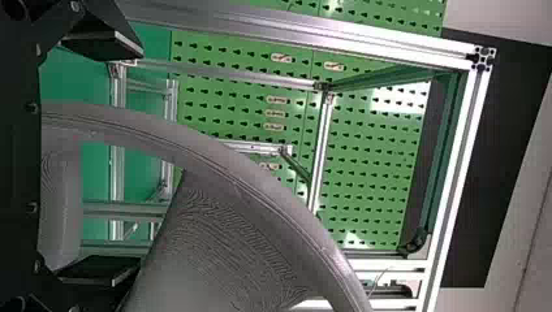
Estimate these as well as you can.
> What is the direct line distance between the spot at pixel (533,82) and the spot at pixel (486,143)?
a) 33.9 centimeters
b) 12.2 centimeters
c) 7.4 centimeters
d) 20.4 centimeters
a
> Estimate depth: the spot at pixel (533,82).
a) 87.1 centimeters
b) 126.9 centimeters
b
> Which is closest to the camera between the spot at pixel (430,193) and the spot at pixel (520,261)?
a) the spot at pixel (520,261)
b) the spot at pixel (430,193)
b
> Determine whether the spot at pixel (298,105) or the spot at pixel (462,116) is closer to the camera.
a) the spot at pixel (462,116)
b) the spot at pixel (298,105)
a
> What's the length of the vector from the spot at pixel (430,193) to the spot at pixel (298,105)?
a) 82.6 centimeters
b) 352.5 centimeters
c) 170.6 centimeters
a
